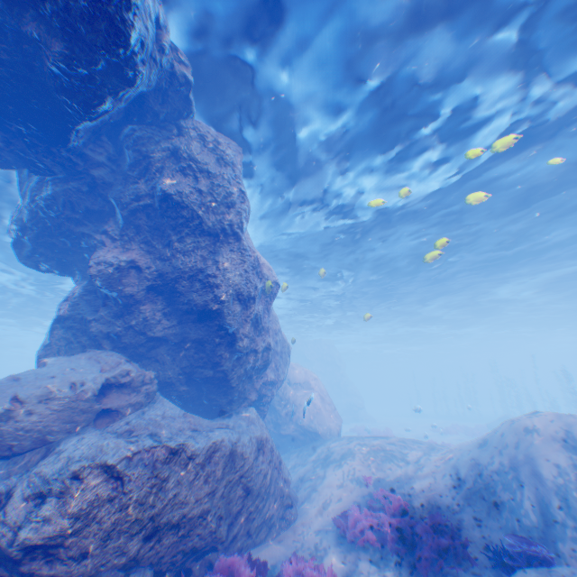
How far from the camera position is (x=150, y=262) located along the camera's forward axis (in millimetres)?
8719

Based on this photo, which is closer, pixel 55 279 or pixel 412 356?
pixel 55 279

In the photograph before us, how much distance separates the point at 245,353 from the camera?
9883 millimetres

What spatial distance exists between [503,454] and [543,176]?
11453mm

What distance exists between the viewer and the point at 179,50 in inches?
298

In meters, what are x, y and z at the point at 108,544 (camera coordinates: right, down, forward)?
(-3.12, 4.43, 5.00)

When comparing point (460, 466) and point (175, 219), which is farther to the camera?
point (460, 466)

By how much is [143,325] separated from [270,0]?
9.06 metres

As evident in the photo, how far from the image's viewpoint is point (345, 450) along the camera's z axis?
1302 cm

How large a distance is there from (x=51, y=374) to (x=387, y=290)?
24272 mm

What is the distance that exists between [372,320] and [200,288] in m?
31.8

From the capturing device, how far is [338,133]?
33.3 feet

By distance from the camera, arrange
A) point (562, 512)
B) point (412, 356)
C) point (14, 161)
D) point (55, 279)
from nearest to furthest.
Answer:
point (562, 512)
point (14, 161)
point (55, 279)
point (412, 356)

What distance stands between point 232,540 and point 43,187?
10.5 m

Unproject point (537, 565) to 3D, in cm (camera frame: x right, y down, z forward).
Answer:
(472, 524, 546)

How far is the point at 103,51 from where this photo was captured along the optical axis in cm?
460

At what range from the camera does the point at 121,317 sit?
8.73m

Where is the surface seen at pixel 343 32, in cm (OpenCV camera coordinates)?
(137, -646, 727)

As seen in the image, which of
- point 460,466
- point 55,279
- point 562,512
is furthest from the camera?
point 55,279

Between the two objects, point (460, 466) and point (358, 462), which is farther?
point (358, 462)

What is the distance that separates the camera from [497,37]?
7.45 metres

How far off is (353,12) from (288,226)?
31.3ft

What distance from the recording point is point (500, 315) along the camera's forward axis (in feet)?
119
